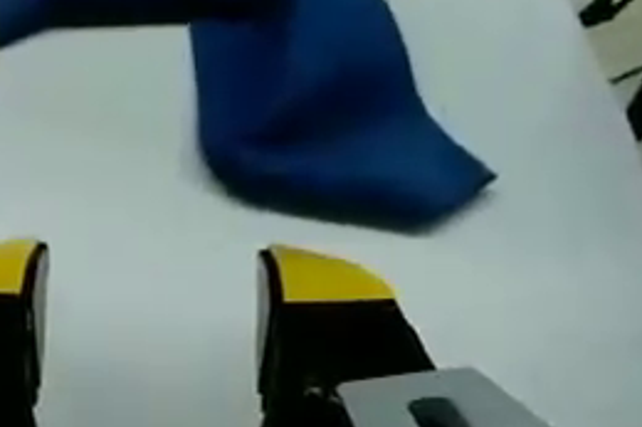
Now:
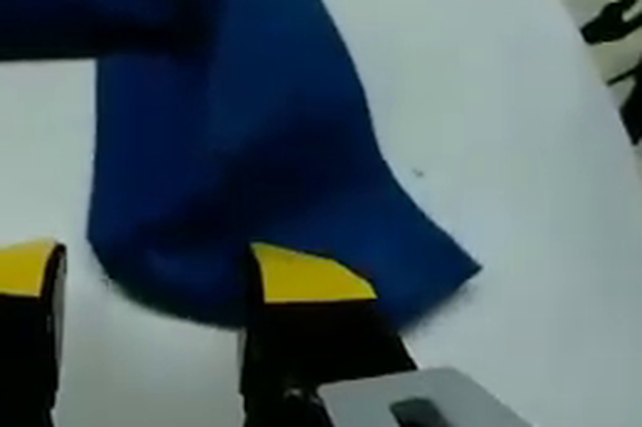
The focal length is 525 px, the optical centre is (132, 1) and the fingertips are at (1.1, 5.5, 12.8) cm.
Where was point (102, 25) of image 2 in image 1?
out of view
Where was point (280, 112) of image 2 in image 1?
[344, 58]
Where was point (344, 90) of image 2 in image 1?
[391, 49]
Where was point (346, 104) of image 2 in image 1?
[393, 60]
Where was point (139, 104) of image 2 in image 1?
[228, 61]
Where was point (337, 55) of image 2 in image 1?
[386, 22]
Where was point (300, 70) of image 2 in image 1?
[357, 33]
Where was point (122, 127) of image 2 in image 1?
[216, 75]
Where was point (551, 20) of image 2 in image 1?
[557, 9]
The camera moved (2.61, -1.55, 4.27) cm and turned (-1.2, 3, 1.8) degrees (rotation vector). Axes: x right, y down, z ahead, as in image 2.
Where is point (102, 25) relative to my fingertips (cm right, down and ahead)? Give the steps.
Same point in image 1: out of view, so can't triangulate
Estimated depth ≈ 19.3 cm
Right of the camera = (x - centre x) · depth / focal length = (102 - 132) · 19.3 / 525 = -1.1 cm
Down from the camera = (y - centre y) · depth / focal length = (25 - 1) · 19.3 / 525 = 0.9 cm
Offset = (right, down, depth) - fingertips = (-1.1, 0.9, 19.3) - (1.1, 5.5, 12.8) = (-2.2, -4.6, 6.5) cm
Would the fingertips close on that exact spot? no
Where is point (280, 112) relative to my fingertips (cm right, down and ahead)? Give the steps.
Same point in image 1: (344, 58)
Lens distortion: significant, but it mostly cancels in the depth
Without the rotation = (344, 58) rotated by (1.2, -3, -1.8) degrees = (314, 40)
Shift in y = 40 - 112 = -72 px
Pixels from centre = 40 - 1 = 39 px
Depth = (focal length · move down - pixels from centre · move ahead) / shift = (525 · (-1.55) - 39 · 4.27) / (-72) = (-813.75 - 166.53) / (-72) = -980.28 / (-72) = 13.6 cm
Right of the camera ≈ 4.0 cm
Down from the camera ≈ 3.0 cm
Offset = (right, down, depth) - fingertips = (4.0, 3.0, 13.6) - (1.1, 5.5, 12.8) = (2.9, -2.5, 0.8) cm
Would the fingertips close on that exact spot? no
